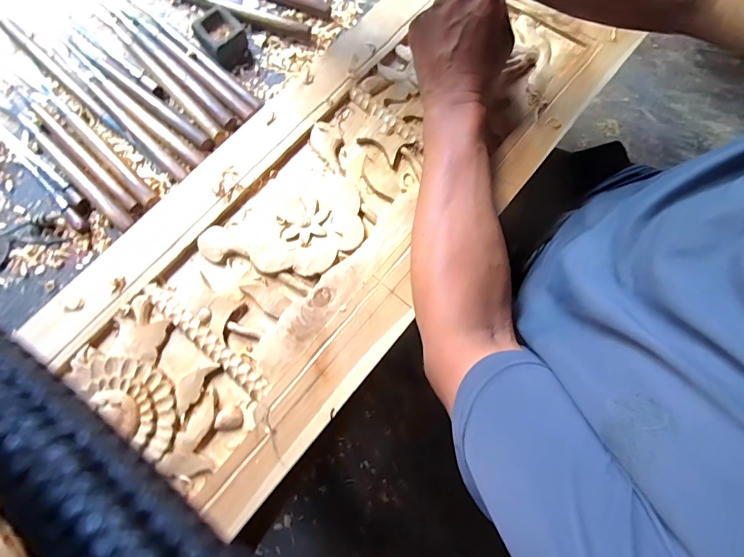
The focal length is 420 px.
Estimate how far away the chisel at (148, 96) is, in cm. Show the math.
Edge pixels: (70, 37), (210, 149)
Actual size ≈ 20.5 cm
Apparent size = √((210 − 70)² + (149 − 37)²) = 179 px
Depth = focal length × actual size / apparent size = 420 × 20.5 / 179 = 48.1 cm
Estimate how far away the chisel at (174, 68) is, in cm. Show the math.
Edge pixels: (106, 3), (231, 126)
Actual size ≈ 20.5 cm
Apparent size = √((231 − 106)² + (126 − 3)²) = 175 px
Depth = focal length × actual size / apparent size = 420 × 20.5 / 175 = 49.2 cm
